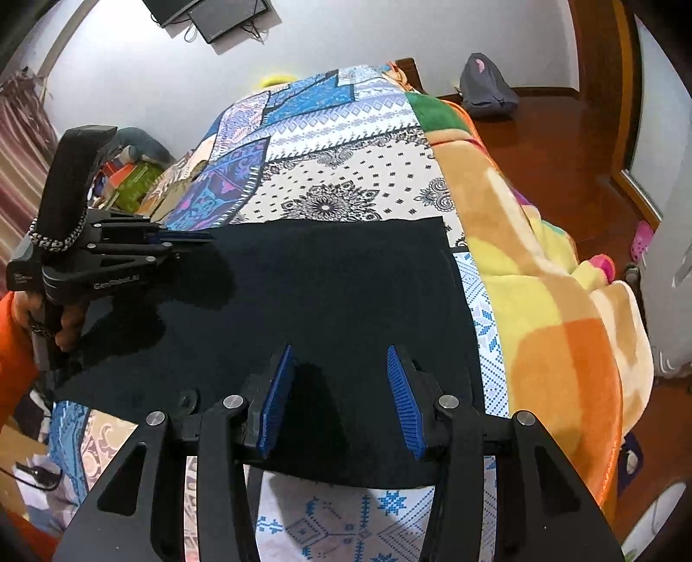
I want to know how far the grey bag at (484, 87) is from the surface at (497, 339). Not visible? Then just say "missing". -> 155.6 cm
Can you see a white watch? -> nope
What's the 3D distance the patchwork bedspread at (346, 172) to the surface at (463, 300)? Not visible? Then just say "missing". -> 21.0 cm
